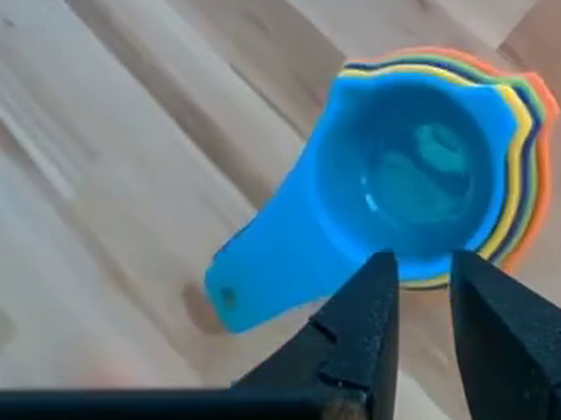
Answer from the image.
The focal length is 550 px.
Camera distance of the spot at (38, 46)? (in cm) It's roughly 34.8 cm from the lens.
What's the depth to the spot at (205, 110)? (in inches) Approximately 11.5 in.
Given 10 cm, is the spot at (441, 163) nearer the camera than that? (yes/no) no
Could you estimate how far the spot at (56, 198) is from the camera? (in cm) Maybe 35.6 cm.
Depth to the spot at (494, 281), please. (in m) Looks like 0.085 m.
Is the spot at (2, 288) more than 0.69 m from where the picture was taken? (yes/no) no
